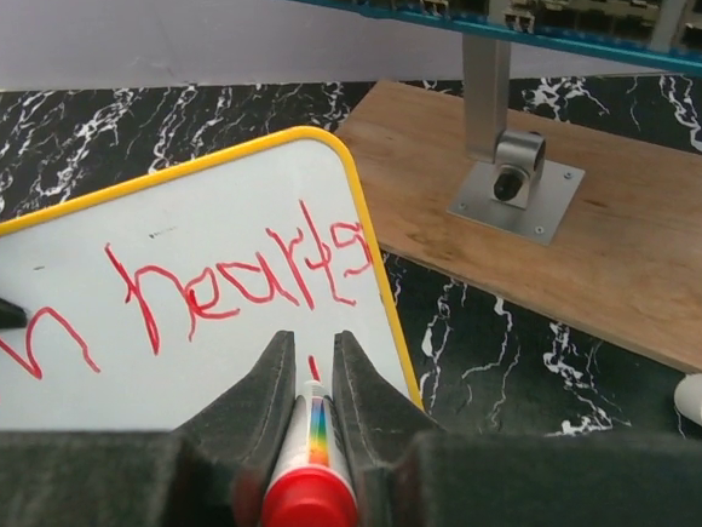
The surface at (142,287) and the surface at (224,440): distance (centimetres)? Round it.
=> 22 cm
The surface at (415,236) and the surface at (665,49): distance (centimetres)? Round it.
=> 31 cm
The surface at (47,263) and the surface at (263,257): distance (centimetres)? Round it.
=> 11 cm
